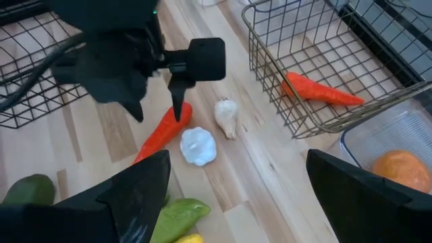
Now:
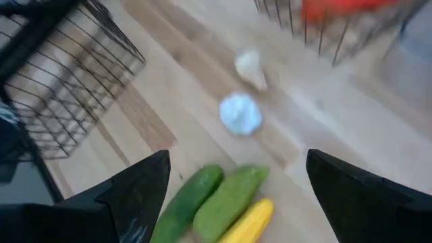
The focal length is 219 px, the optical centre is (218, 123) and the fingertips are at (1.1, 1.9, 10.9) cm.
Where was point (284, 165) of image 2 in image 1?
[225, 207]
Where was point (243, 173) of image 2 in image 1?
[186, 204]
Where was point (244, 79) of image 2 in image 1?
[217, 120]
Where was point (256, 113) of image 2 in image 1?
[212, 149]
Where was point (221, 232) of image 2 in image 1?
out of view
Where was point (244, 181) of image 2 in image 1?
[185, 212]
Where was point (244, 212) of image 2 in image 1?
[174, 241]
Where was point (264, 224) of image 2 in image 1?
out of view
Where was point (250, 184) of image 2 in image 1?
[189, 216]
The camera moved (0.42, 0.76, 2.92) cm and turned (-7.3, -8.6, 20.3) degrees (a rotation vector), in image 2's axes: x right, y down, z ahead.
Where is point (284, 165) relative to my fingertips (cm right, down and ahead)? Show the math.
Match in image 1: (225, 207)
Lens distortion: small
With the camera's turn undone = (225, 207) rotated by (7.3, 8.6, -20.3) degrees = (281, 165)
Disparity in x = 281 - 284 = -3 px, too small to triangulate
Depth ≈ 30.7 cm
Right of the camera = (x - centre x) * depth / focal length = (284 - 218) * 30.7 / 219 = 9.3 cm
Down from the camera = (y - centre y) * depth / focal length = (165 - 123) * 30.7 / 219 = 5.9 cm
Offset = (right, down, depth) - fingertips = (9.3, 5.9, 30.7) - (1.1, 1.9, 10.9) = (8.2, 4.0, 19.8) cm
Between the fingers? no
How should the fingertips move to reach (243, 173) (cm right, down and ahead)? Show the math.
Match in image 1: (186, 204)
Lens distortion: small
With the camera's turn undone = (186, 204) rotated by (7.3, 8.6, -20.3) degrees = (243, 174)
Disparity in y = 174 - 173 = 1 px, too small to triangulate
Depth ≈ 28.5 cm
Right of the camera = (x - centre x) * depth / focal length = (243 - 218) * 28.5 / 219 = 3.3 cm
Down from the camera = (y - centre y) * depth / focal length = (173 - 123) * 28.5 / 219 = 6.5 cm
Offset = (right, down, depth) - fingertips = (3.3, 6.5, 28.5) - (1.1, 1.9, 10.9) = (2.2, 4.6, 17.6) cm
Between the fingers? no
